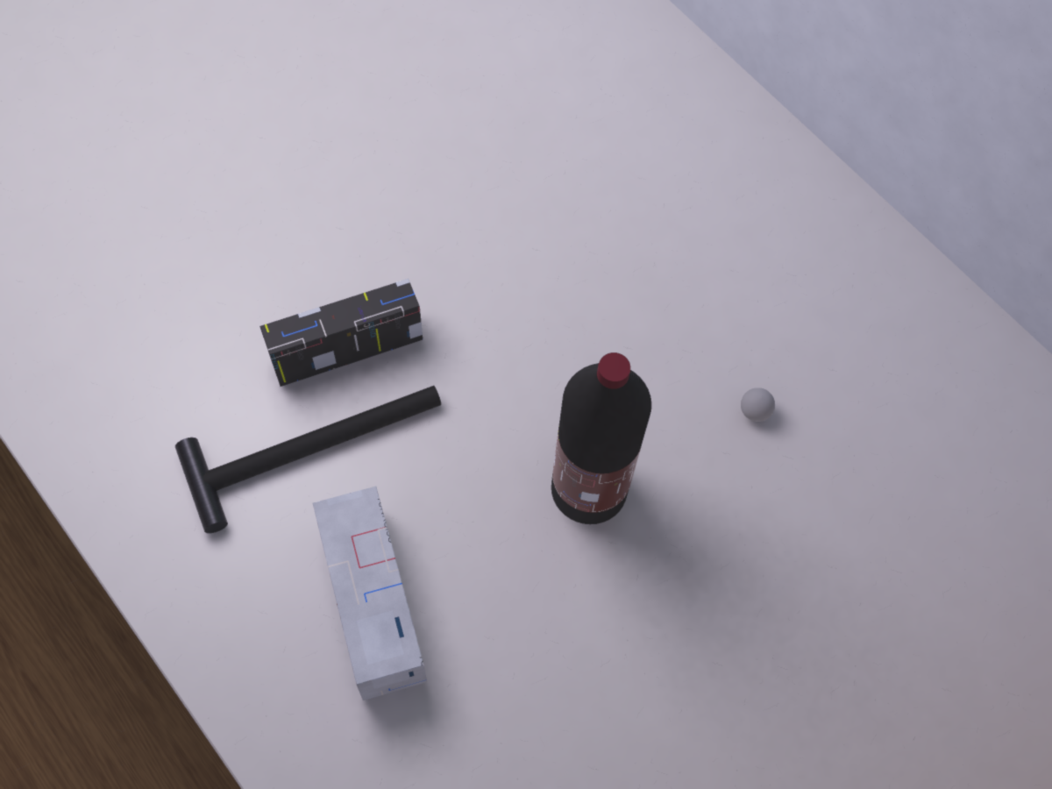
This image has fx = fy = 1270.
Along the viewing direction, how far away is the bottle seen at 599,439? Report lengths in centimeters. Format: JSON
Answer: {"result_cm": 122}
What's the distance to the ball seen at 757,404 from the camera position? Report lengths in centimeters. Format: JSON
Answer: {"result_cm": 146}
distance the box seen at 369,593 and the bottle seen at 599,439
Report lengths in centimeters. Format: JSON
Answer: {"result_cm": 30}
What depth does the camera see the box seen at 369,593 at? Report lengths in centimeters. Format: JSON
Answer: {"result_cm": 131}
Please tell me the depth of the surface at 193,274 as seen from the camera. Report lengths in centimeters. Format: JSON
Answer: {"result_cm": 155}
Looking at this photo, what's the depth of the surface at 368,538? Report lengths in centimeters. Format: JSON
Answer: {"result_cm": 134}
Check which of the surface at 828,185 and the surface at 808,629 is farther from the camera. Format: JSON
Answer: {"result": "surface at 828,185"}
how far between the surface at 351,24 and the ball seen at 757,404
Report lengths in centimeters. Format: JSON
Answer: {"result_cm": 77}
